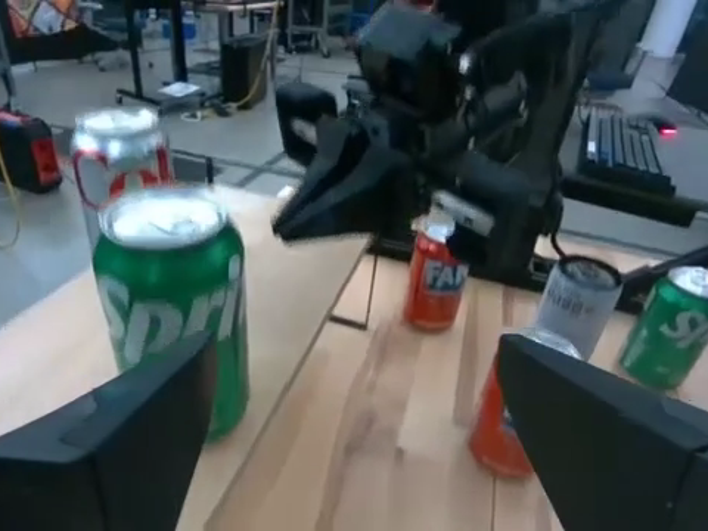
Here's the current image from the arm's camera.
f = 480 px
distance camera to point column 313, row 385 ... 0.486 metres
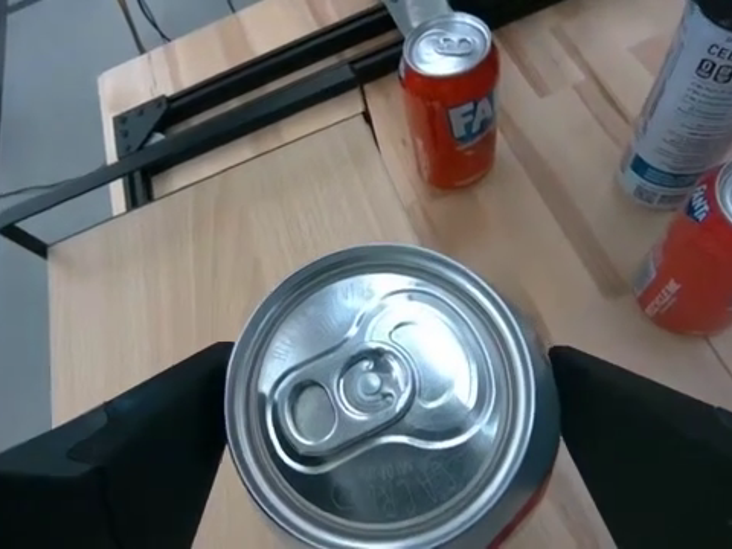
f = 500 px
distance camera to point column 447, row 171 ... 0.377 metres
